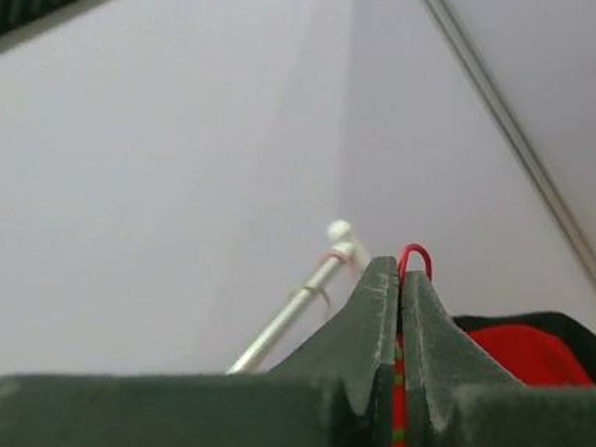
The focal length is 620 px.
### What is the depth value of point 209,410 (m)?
0.035m.

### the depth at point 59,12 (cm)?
420.5cm.

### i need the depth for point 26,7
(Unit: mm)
3887mm.

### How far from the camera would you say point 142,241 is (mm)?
758mm.

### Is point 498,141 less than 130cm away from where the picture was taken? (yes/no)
Yes.

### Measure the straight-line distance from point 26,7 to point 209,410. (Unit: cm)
435.8cm.

